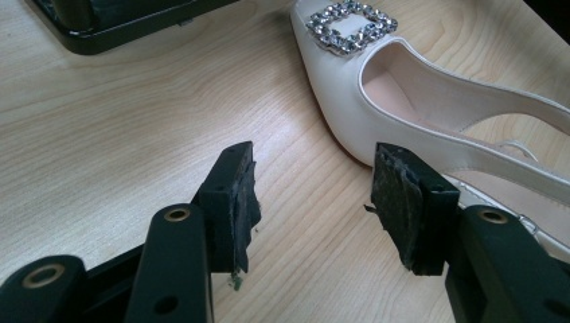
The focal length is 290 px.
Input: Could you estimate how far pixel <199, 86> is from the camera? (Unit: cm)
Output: 17.8 centimeters
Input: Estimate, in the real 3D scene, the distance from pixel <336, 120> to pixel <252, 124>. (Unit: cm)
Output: 5.3 centimeters
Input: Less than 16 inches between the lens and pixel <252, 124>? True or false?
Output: true
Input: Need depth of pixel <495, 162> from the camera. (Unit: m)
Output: 0.130 meters
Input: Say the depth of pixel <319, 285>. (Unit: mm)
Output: 155 millimeters
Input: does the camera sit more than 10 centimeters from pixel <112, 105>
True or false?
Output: true
